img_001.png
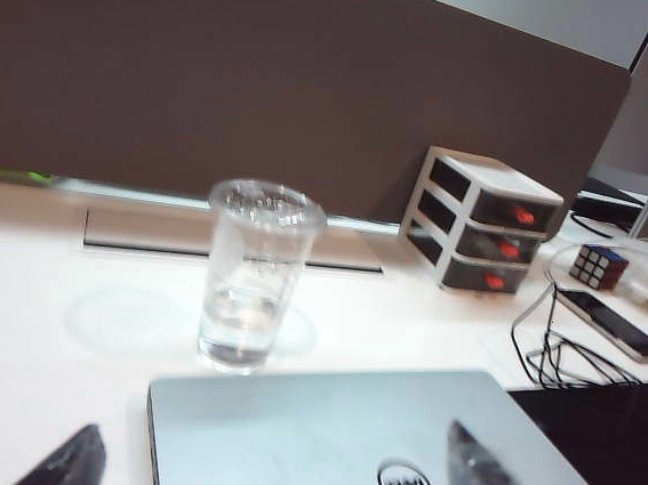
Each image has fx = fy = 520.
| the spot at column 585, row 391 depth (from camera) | 0.57 metres. |
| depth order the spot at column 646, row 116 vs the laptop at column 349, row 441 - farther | The spot at column 646, row 116. |
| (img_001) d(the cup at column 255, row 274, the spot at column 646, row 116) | 1.18 metres. |
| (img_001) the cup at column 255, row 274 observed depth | 0.40 metres. |
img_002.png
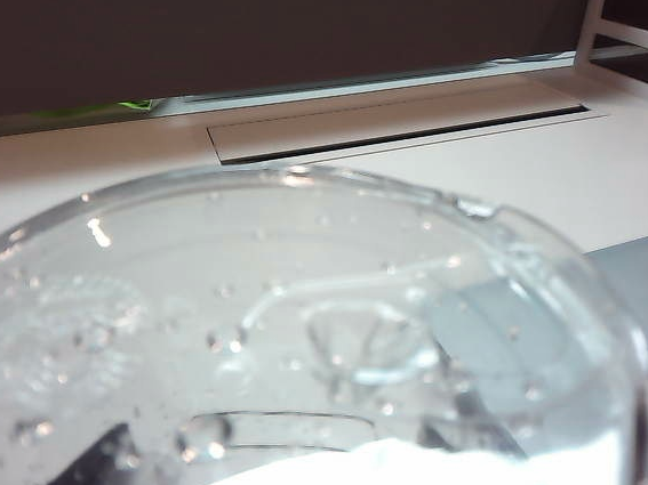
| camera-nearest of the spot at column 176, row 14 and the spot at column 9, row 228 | The spot at column 9, row 228. |
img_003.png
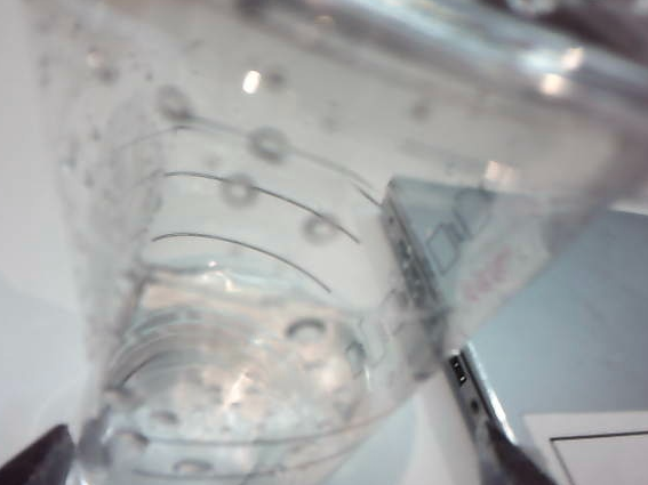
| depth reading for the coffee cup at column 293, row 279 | 0.22 metres. |
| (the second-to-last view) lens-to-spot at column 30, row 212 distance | 0.37 metres. |
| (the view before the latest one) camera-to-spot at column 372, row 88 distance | 0.59 metres. |
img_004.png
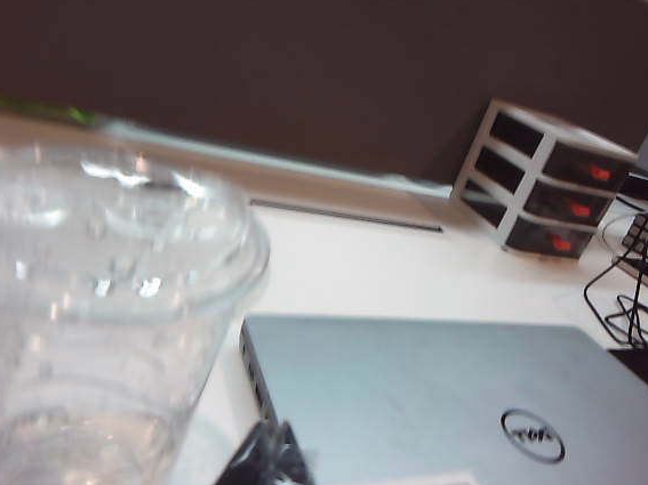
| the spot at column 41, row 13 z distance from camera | 0.52 metres. |
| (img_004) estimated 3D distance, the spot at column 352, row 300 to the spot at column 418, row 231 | 0.23 metres. |
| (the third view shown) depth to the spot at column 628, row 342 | 0.23 metres. |
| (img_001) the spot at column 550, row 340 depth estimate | 0.66 metres. |
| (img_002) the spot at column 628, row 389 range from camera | 0.21 metres. |
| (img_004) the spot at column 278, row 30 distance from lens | 0.59 metres. |
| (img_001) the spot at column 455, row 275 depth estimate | 0.70 metres. |
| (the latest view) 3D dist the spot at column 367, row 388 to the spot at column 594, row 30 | 0.65 metres. |
